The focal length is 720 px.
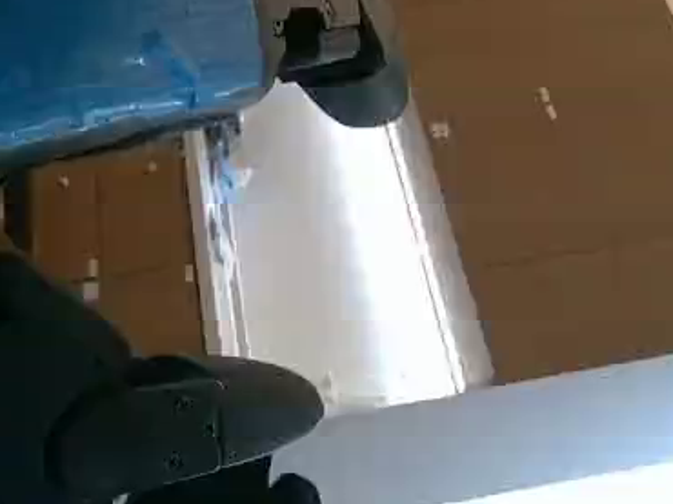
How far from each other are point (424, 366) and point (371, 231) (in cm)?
50.4

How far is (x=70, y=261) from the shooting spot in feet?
6.943

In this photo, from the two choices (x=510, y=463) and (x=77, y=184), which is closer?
(x=510, y=463)

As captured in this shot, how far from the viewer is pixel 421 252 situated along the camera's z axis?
2.307 meters

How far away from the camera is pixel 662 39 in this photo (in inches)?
96.50

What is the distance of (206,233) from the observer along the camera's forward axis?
217.7cm

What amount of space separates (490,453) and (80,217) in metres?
1.585

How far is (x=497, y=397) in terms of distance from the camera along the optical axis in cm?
110.9

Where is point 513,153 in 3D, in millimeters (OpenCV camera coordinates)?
(545, -303, 2257)

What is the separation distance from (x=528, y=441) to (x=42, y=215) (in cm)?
170.8

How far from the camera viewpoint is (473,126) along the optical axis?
232.0 centimetres

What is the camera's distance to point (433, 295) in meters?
2.228

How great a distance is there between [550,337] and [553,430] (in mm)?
912

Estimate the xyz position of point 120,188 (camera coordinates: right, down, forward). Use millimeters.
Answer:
(-690, -204, 2245)

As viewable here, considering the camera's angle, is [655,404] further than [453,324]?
No

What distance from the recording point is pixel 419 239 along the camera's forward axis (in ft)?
7.597

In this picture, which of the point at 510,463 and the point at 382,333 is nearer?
the point at 510,463

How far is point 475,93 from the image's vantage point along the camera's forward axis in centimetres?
238.6

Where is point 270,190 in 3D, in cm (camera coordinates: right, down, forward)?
(-23.8, -21.9, 253.9)

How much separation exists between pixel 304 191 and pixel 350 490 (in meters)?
1.593

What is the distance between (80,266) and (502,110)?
55.74 inches
